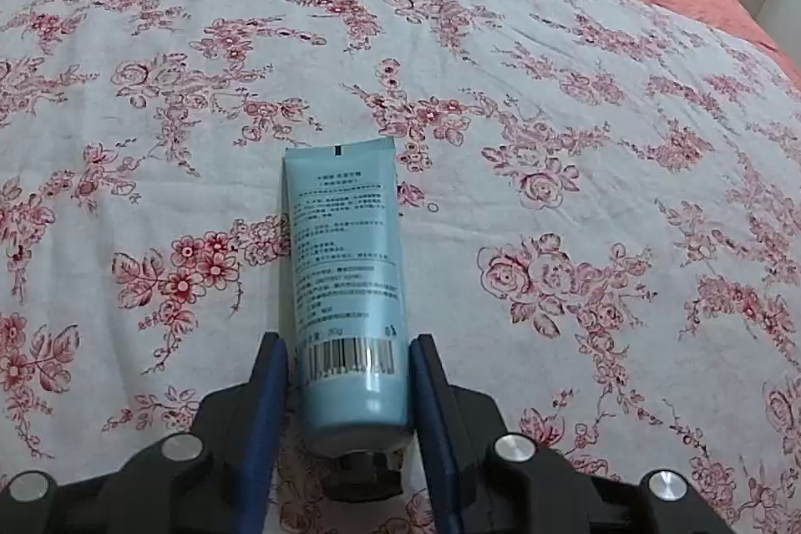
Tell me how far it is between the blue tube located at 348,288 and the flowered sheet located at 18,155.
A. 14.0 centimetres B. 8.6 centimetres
A. 14.0 centimetres
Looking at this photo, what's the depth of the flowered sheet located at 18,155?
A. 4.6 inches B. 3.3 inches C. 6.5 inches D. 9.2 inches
C. 6.5 inches
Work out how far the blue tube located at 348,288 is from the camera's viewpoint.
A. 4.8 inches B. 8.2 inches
A. 4.8 inches
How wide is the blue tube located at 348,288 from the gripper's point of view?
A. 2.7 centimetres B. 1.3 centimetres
A. 2.7 centimetres
